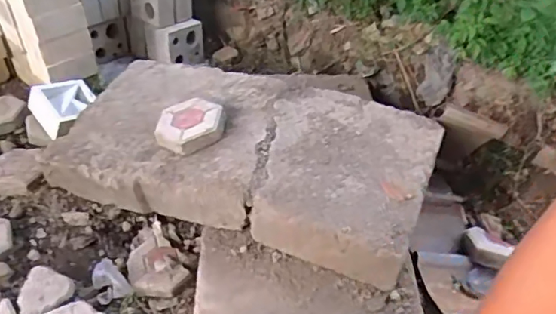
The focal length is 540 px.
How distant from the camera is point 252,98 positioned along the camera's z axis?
5.852 feet

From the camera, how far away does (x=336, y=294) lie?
1.425m

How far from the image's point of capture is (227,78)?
6.310 ft

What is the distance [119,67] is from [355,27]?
105.6 centimetres

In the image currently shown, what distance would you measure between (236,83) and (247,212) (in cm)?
55.4

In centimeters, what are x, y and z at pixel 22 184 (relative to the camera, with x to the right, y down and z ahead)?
(-83.1, 9.0, 177.5)

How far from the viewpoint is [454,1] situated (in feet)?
6.552

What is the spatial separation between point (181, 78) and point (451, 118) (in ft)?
3.030

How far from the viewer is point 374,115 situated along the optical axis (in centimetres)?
175.3

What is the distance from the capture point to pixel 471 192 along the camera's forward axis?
187.7 centimetres

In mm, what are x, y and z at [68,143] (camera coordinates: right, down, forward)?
(-672, -42, 1749)

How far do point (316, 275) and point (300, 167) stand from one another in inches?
11.96

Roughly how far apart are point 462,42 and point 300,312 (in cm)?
103.0

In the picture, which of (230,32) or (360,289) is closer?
(360,289)

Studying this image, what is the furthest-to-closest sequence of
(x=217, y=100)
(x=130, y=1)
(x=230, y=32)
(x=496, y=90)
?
(x=230, y=32) > (x=130, y=1) > (x=496, y=90) > (x=217, y=100)

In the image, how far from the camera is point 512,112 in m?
1.839

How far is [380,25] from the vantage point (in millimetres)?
2137

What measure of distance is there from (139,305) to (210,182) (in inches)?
15.84

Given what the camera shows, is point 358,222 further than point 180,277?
No

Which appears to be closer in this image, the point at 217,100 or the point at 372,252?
the point at 372,252

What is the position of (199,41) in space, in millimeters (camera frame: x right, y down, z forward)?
(-355, -517, 2449)

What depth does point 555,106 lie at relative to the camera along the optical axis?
1.831 meters

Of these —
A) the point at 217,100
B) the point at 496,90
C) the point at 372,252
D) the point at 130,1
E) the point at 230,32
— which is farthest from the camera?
the point at 230,32
